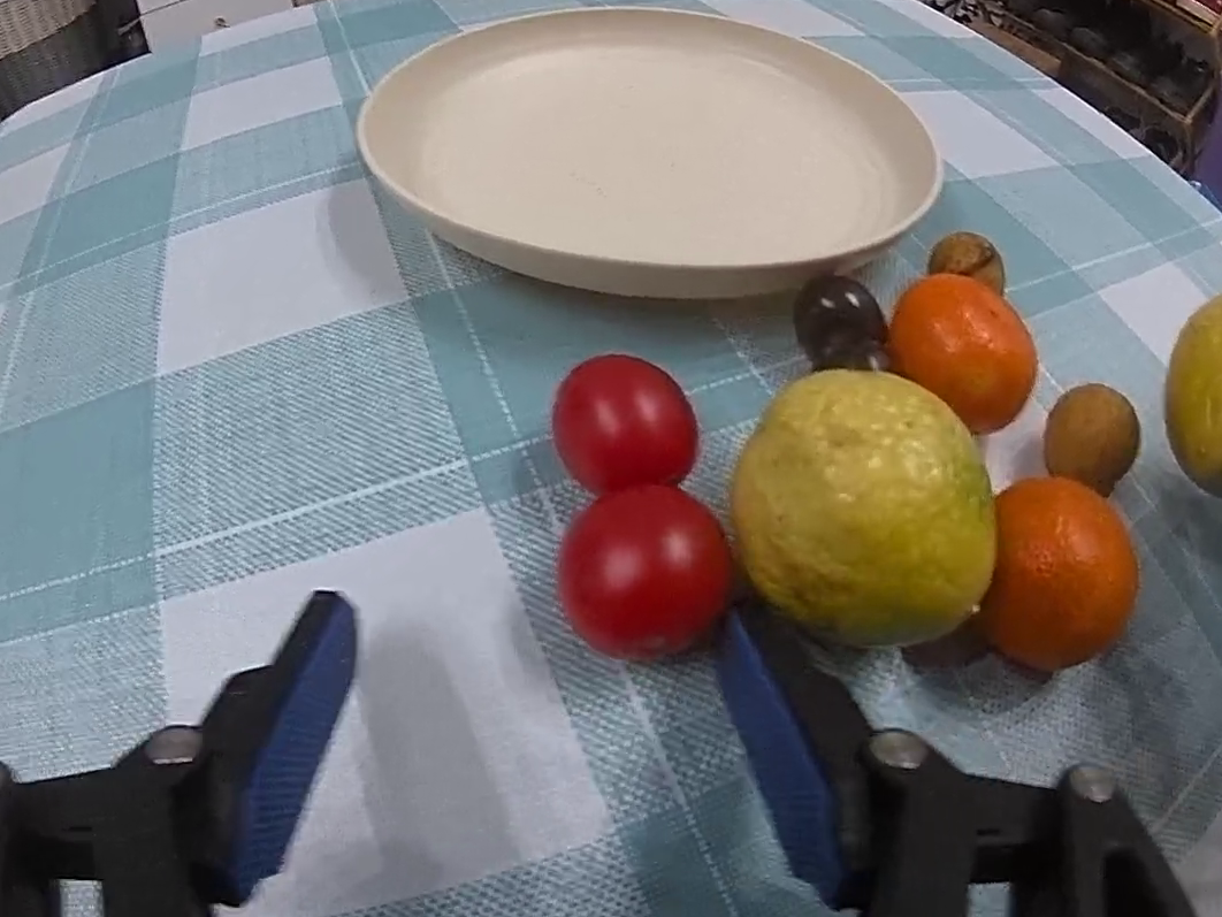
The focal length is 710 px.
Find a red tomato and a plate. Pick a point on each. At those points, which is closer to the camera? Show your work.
Red tomato: at (644, 562), depth ≈ 10.2 cm
Plate: at (612, 151), depth ≈ 24.9 cm
Comparison: 10.2 < 24.9
Closer to the camera: red tomato
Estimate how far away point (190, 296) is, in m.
0.225
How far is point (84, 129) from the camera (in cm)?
34.3
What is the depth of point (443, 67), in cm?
28.2
